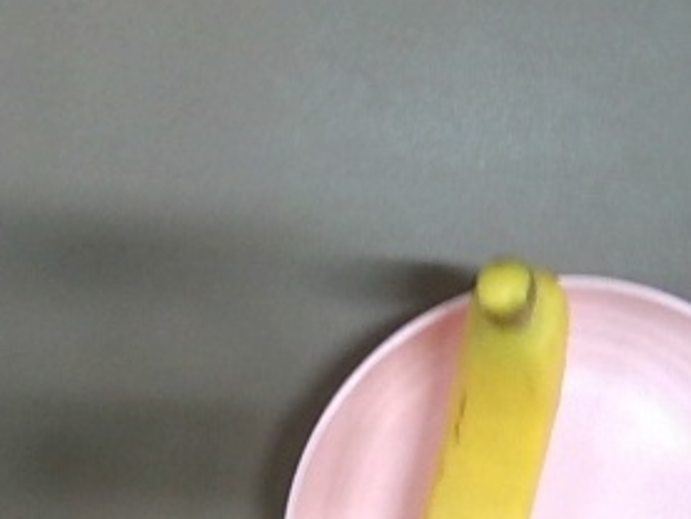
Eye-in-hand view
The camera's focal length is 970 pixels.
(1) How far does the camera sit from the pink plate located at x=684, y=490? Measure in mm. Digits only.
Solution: 357
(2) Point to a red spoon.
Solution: not in the image
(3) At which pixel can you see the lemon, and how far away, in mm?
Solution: not in frame
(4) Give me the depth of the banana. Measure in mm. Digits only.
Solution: 310
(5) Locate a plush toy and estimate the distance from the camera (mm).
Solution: can't see any plush toy
